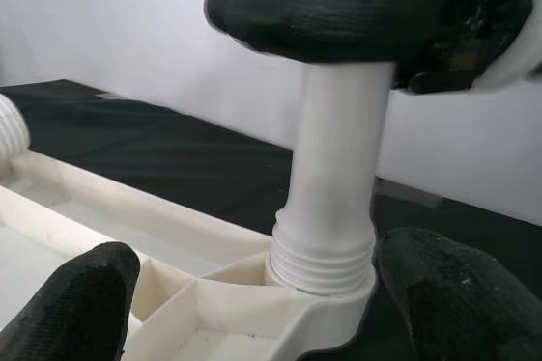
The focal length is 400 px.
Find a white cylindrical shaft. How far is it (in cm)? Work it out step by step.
Location: (324, 230)
Opposite edges: (292, 172), (373, 180)
Apparent span = √((373 − 292)² + (180 − 172)²) = 81 px
True span ≈ 3.8 cm
Distance = focal length × true span ÷ apparent span = 400 × 3.8 ÷ 81 = 18.8 cm
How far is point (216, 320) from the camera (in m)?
0.212
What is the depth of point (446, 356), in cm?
7.2
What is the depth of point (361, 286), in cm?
20.7
